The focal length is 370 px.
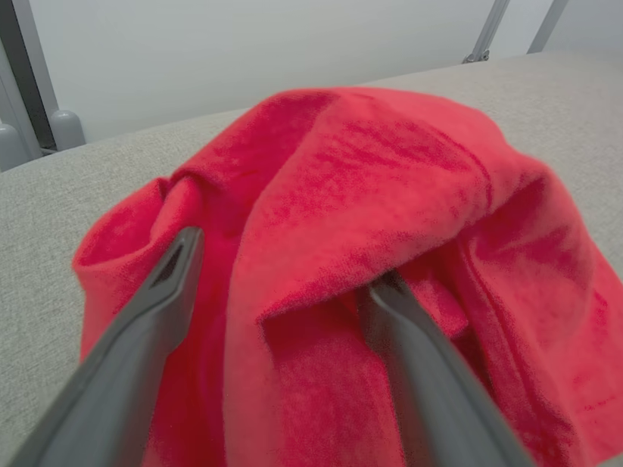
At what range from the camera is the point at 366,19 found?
73.3 cm

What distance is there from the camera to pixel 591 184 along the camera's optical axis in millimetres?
306

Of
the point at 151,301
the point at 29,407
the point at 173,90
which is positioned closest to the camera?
the point at 151,301

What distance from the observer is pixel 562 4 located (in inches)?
35.32

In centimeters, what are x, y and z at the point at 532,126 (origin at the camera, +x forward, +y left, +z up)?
(36.8, -21.3, 10.3)

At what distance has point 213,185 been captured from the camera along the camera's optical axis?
0.11 metres

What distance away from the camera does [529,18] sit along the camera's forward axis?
0.96 m

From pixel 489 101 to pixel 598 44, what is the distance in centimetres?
69.9

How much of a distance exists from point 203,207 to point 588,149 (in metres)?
0.38

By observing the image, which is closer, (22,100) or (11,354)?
(11,354)

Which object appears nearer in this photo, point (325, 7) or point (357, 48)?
point (325, 7)

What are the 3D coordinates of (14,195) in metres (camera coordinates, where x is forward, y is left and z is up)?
(0.235, 0.206, 0.026)

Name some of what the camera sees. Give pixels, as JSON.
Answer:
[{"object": "garment", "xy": [401, 179]}]

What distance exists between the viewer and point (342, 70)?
79.0 centimetres

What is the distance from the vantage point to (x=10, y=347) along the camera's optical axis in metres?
0.16

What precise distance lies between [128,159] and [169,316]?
0.760 ft

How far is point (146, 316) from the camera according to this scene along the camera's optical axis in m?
0.07

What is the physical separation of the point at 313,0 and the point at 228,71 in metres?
0.19
